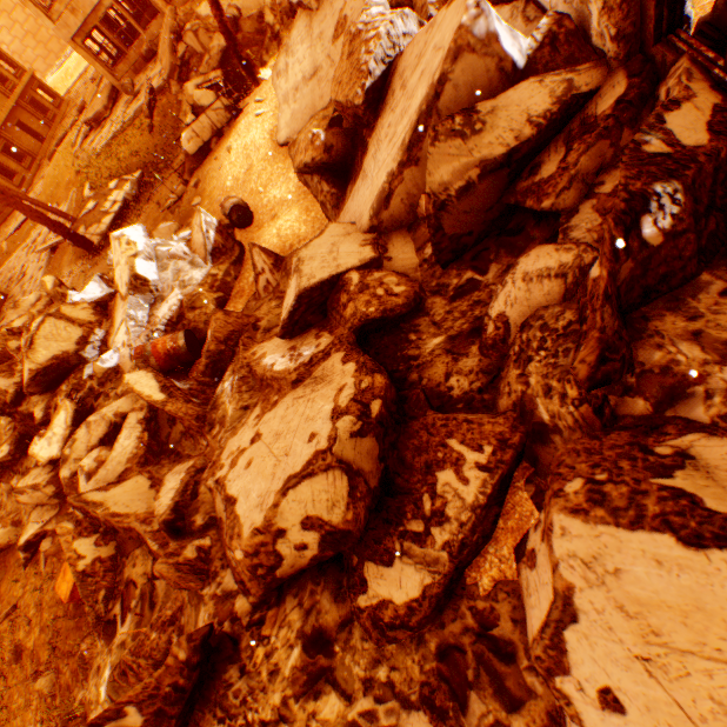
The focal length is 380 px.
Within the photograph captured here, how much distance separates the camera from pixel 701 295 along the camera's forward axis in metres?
2.14

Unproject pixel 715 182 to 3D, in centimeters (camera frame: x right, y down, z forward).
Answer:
(211, -108, 223)

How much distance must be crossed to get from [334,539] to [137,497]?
324cm

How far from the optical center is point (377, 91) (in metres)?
5.04

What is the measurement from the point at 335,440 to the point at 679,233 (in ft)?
7.85

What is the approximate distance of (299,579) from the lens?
9.90 feet

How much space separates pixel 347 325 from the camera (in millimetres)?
3856

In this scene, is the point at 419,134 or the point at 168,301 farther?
the point at 168,301

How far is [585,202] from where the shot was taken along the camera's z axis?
309 centimetres

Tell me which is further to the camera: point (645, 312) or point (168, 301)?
point (168, 301)

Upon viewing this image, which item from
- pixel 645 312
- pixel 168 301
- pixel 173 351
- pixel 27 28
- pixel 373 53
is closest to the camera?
pixel 645 312

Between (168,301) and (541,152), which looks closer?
(541,152)

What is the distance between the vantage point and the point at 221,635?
9.24 feet

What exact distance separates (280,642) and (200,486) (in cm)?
157

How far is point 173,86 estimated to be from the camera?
52.3 feet

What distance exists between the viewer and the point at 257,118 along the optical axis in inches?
392

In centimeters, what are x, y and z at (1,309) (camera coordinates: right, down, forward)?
(-2034, -302, 2121)

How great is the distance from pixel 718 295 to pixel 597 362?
0.85 metres

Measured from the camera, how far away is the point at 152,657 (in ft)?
10.3

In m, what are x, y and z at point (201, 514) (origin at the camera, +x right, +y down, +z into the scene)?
(-1.43, 1.34, 3.36)

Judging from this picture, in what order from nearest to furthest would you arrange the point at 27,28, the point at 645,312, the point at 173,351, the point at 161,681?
the point at 645,312
the point at 161,681
the point at 173,351
the point at 27,28

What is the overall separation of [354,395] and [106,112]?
26.3 m

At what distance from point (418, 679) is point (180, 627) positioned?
206 cm
